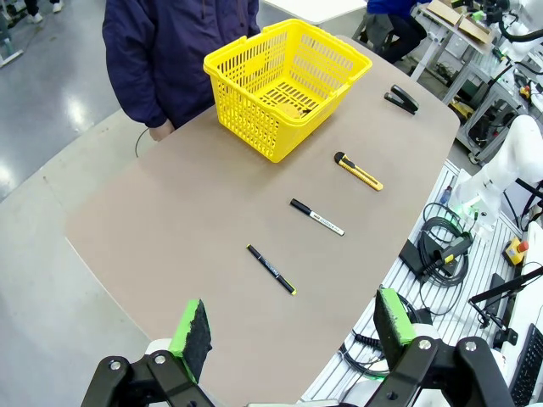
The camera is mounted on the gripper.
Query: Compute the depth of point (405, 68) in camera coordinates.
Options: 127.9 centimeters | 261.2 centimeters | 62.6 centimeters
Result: 261.2 centimeters
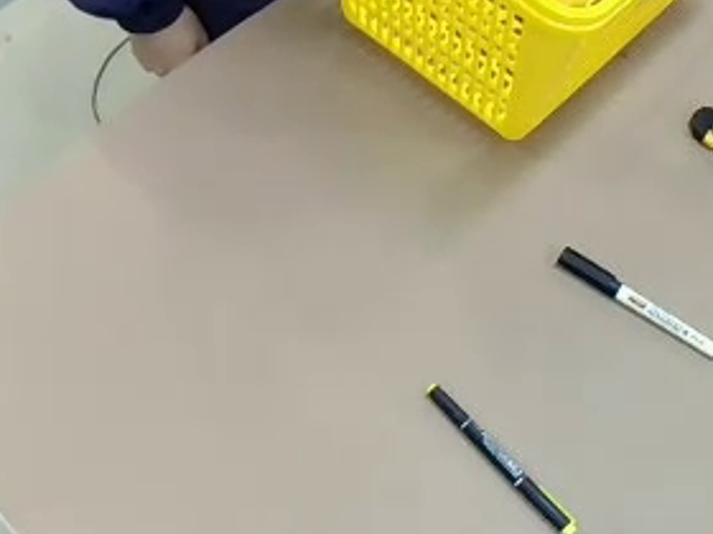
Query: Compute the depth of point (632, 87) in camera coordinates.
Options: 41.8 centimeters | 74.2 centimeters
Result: 74.2 centimeters
